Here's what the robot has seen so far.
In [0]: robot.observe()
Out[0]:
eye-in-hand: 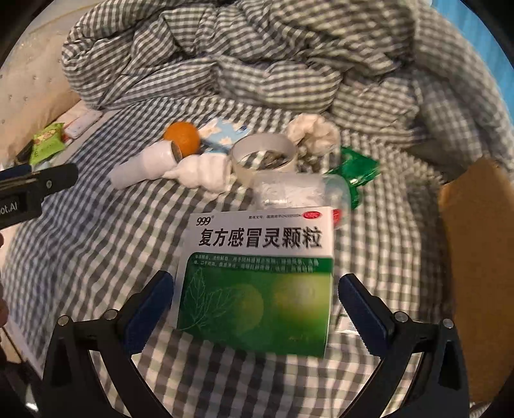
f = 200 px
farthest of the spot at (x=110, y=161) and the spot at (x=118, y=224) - The spot at (x=110, y=161)
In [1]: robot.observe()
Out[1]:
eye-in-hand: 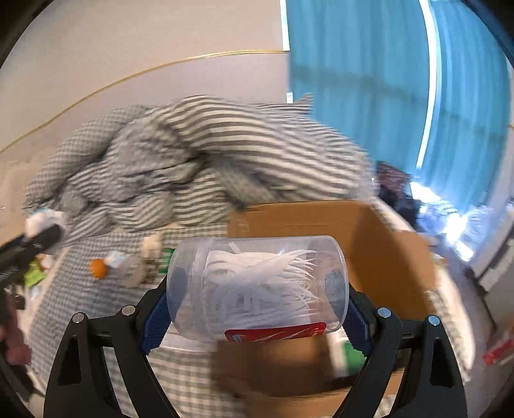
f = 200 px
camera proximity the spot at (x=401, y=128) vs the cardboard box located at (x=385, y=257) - The cardboard box located at (x=385, y=257)
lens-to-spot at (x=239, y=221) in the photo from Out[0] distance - 111 millimeters
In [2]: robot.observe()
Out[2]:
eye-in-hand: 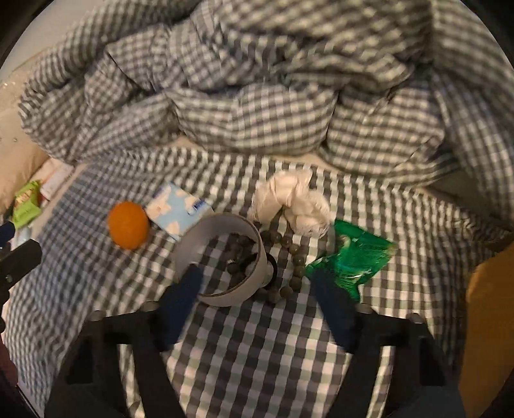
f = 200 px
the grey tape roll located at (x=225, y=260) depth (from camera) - 194 millimeters
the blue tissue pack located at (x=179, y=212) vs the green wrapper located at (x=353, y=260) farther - The blue tissue pack
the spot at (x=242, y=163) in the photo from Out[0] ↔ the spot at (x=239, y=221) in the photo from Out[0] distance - 170 millimeters
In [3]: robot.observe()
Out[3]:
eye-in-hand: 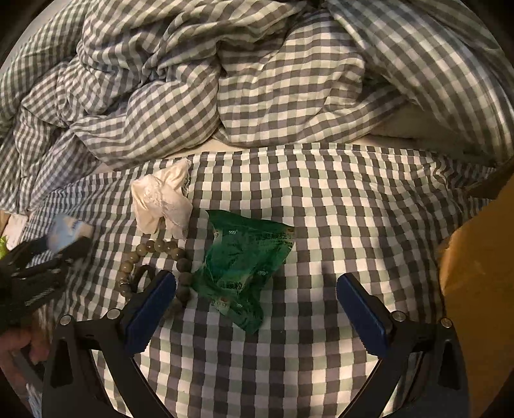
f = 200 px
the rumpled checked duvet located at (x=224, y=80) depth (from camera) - 186 millimeters
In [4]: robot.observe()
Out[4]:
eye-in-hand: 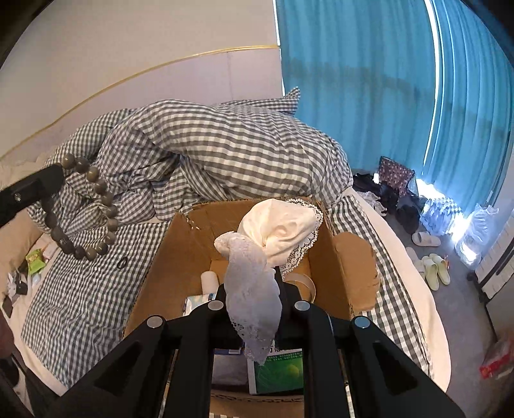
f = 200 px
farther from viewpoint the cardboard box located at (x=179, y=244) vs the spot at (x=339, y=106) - The spot at (x=339, y=106)
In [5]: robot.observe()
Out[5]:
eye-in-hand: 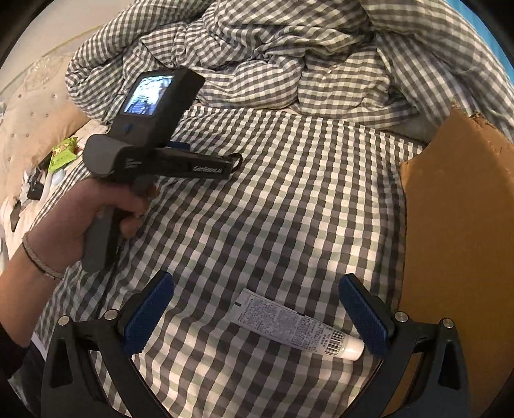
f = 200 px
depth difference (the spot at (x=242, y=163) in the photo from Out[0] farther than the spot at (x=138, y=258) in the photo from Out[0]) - 90 millimeters
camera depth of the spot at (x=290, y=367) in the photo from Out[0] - 129 millimeters
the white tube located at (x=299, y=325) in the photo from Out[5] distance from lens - 145 millimeters
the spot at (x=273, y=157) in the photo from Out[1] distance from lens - 326 millimeters
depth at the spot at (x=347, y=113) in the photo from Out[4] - 1290 millimeters
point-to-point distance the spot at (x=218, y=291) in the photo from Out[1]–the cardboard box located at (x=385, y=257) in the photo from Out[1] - 286 millimeters
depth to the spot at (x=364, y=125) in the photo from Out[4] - 1353 millimeters
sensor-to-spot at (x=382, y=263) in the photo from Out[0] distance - 193 millimeters
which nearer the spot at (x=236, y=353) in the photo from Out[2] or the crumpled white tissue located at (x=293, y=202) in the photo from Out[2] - The spot at (x=236, y=353) in the photo from Out[2]
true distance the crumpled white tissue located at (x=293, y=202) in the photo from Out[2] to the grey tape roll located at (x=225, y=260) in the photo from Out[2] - 87 millimeters
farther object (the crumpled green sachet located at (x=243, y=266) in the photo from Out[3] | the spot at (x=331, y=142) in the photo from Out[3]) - The spot at (x=331, y=142) in the photo from Out[3]
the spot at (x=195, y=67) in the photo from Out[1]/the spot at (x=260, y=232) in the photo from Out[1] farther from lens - The spot at (x=195, y=67) in the photo from Out[1]
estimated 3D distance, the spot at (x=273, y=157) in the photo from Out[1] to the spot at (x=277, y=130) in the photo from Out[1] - 61 millimeters
